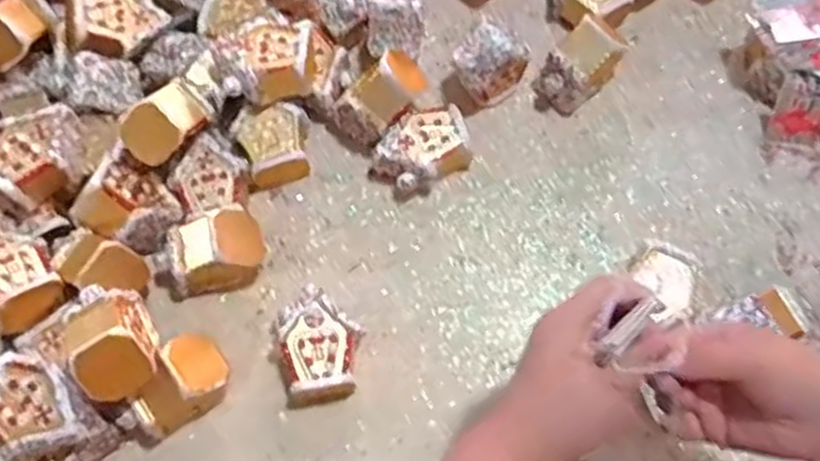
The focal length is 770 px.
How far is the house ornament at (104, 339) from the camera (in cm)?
54.6
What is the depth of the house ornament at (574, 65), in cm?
69.5
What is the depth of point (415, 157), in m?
0.654
